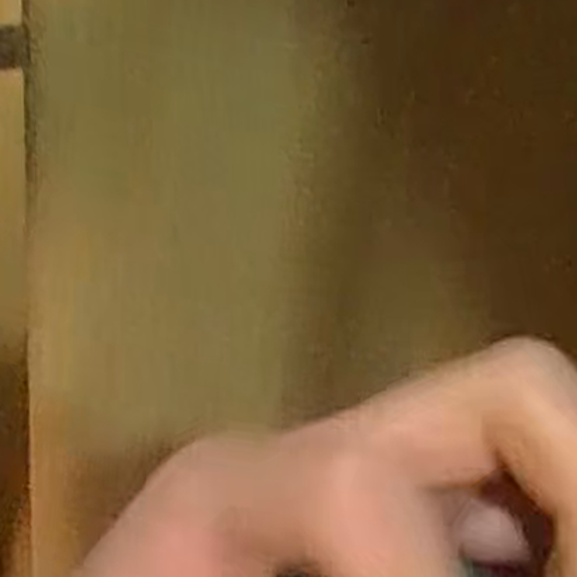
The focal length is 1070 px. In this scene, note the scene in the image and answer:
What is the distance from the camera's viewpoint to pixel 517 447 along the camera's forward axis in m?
0.167

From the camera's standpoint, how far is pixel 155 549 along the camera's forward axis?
17.4cm

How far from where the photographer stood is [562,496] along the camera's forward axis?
6.47 inches

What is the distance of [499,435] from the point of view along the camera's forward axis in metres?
0.169

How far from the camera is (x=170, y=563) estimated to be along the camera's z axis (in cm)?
17.4

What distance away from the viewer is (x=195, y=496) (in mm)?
166

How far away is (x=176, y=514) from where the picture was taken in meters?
0.170
